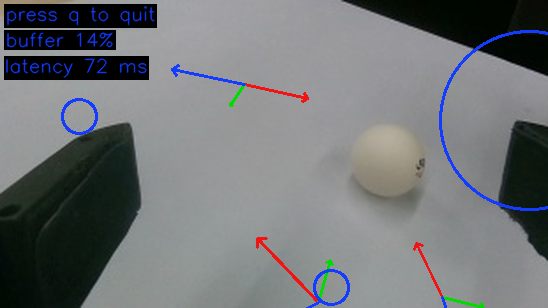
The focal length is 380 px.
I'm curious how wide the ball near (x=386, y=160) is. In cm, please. 3.8 cm
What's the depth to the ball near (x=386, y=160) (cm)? 19.8 cm
